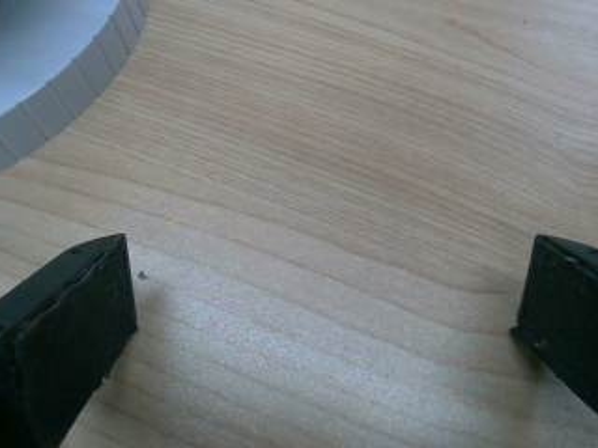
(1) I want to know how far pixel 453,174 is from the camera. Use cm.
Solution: About 11.5 centimeters.
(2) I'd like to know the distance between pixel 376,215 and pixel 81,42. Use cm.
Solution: Around 9.9 centimeters.
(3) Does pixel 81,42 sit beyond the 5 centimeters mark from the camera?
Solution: yes
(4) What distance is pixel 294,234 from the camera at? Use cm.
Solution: 10.6 centimeters, roughly.
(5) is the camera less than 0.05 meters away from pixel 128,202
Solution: no
